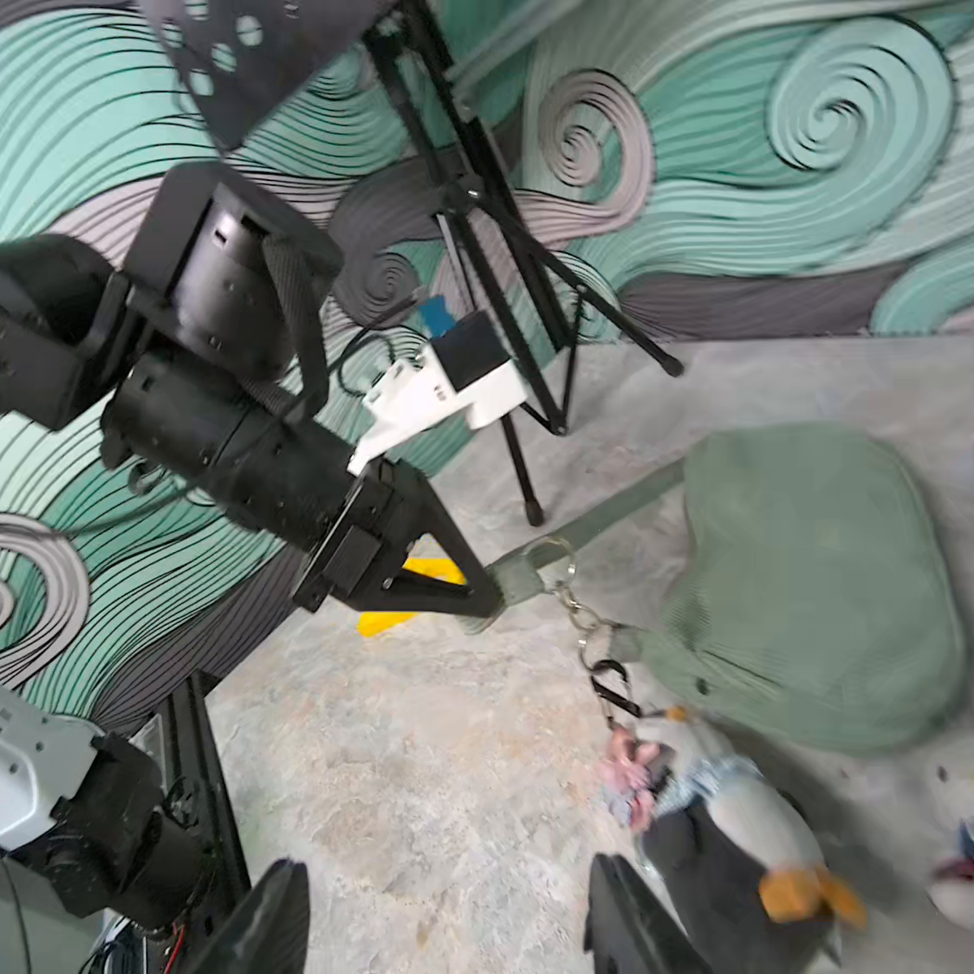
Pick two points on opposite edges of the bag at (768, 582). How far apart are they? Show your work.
Actual span ≈ 25.8 cm
Edge pixels: (703, 440), (846, 752)
Span in pixels = √((846 − 703)² + (752 − 440)²) = 343 px
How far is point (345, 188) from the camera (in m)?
0.675
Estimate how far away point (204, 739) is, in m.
0.588
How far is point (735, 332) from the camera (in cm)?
63.0
